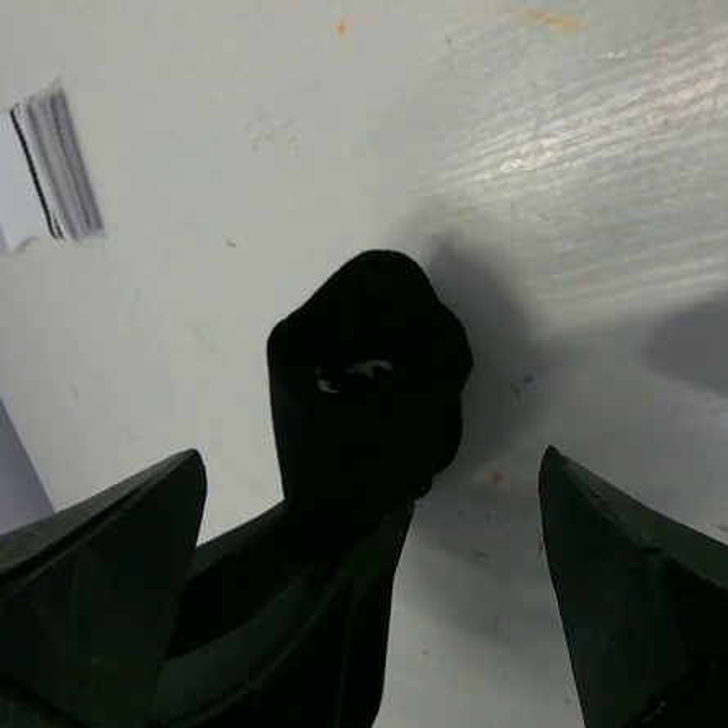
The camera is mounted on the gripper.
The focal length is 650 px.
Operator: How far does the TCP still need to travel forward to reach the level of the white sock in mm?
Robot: 265 mm
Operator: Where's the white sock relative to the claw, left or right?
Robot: left
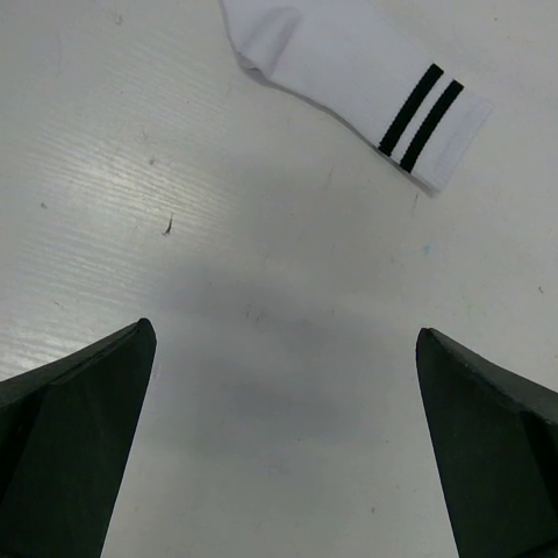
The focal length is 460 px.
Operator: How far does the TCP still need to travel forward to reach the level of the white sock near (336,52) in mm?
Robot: 213 mm
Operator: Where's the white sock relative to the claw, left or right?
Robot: right
